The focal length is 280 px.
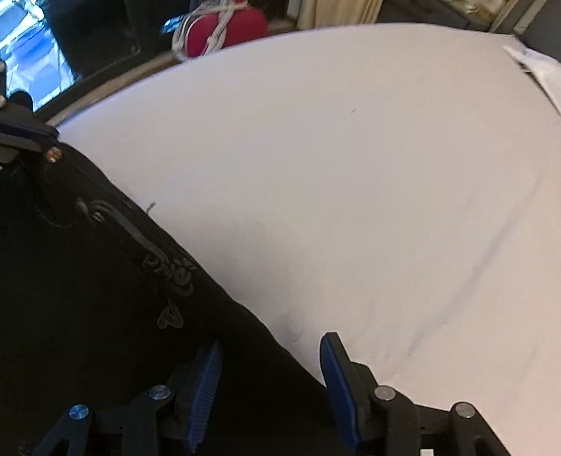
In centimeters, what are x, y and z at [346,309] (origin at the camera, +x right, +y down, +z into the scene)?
(4.7, 5.6, 18.8)

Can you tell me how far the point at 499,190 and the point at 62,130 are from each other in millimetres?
499

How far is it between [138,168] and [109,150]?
43 mm

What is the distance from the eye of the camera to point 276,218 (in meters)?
0.208

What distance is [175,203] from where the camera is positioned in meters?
0.203

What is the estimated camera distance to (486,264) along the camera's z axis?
0.729 ft

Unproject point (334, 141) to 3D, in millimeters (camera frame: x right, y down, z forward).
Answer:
(49, -79, 247)

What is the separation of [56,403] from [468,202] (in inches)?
16.11

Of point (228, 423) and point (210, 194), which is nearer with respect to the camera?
point (228, 423)

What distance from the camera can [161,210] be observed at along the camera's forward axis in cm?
19.9

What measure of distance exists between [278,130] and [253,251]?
11.6 cm

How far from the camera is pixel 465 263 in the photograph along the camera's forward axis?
21.8cm

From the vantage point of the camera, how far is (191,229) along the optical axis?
0.645 feet

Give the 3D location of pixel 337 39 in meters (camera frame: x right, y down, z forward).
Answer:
(0.083, -0.271, 0.334)

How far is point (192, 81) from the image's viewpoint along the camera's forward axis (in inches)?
10.32

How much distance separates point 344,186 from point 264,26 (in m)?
1.014

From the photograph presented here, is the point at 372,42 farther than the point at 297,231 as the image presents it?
Yes

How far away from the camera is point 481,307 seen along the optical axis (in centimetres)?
20.4

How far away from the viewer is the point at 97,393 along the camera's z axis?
135mm

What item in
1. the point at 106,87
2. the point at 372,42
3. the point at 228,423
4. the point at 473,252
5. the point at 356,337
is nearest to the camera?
the point at 228,423

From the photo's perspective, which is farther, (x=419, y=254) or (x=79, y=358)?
(x=419, y=254)

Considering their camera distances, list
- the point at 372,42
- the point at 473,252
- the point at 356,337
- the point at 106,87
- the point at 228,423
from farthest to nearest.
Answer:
the point at 106,87 > the point at 372,42 > the point at 473,252 > the point at 356,337 > the point at 228,423

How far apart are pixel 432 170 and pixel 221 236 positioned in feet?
0.703
